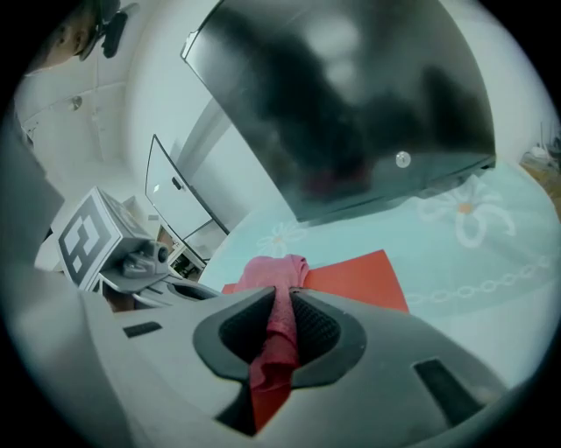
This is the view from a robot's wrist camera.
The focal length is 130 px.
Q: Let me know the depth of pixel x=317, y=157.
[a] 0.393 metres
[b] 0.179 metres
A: b
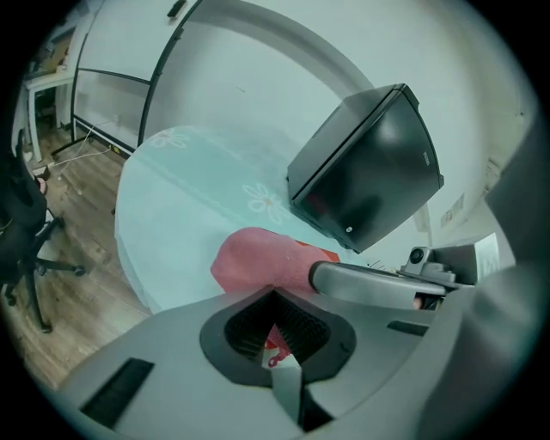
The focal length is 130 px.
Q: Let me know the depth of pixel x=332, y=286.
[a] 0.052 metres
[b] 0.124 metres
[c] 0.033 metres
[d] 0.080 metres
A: d
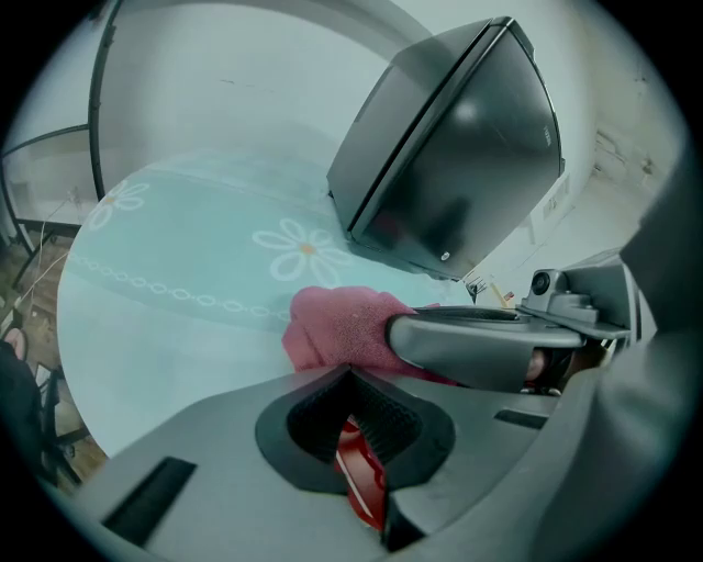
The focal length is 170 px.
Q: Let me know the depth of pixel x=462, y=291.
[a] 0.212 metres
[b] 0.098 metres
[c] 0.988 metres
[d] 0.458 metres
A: d
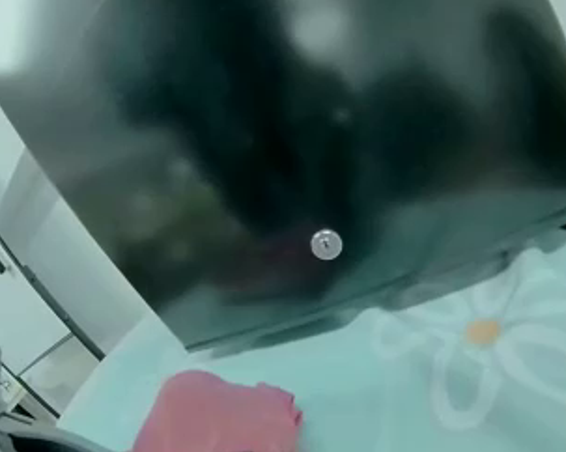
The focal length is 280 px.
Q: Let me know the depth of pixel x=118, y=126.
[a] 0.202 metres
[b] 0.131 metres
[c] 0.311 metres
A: a
